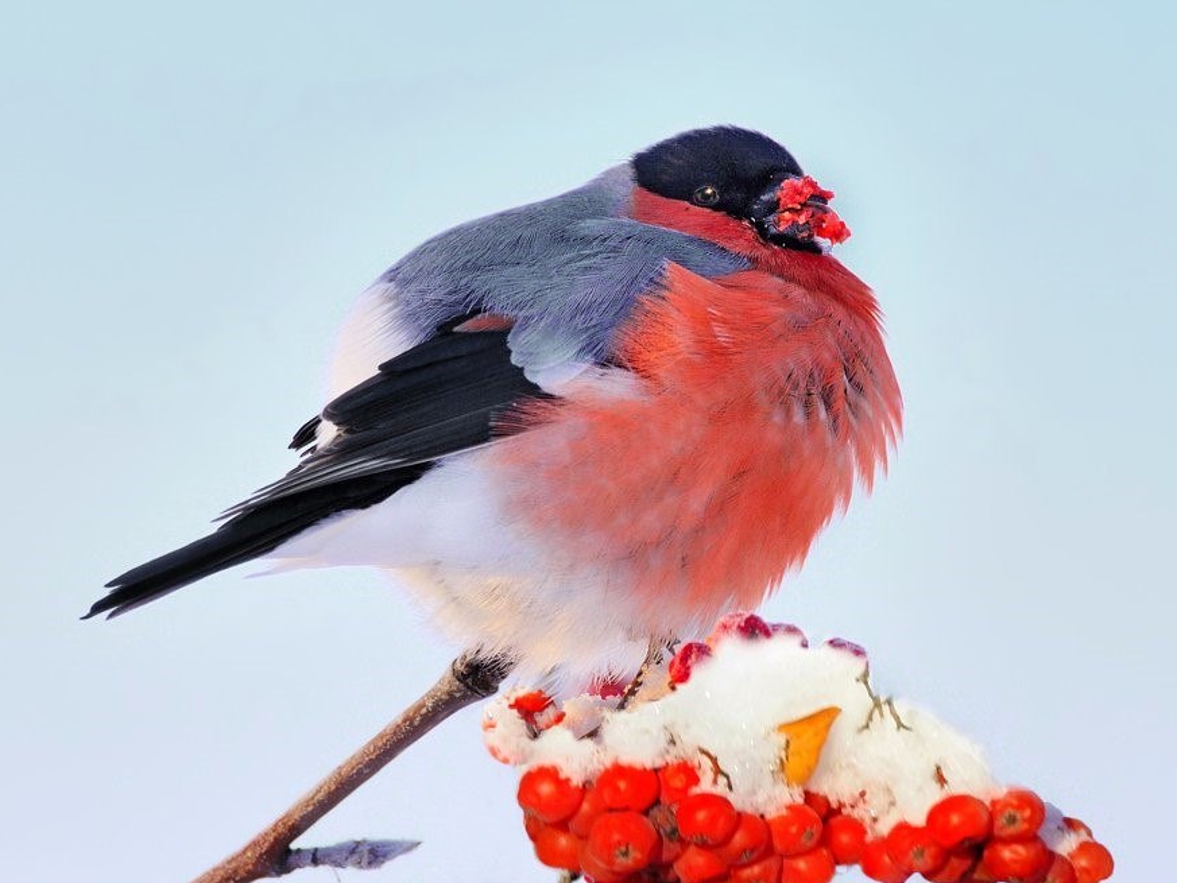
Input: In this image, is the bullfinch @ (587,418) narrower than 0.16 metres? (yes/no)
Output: yes
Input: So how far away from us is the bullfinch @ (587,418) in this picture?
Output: around 0.420 metres
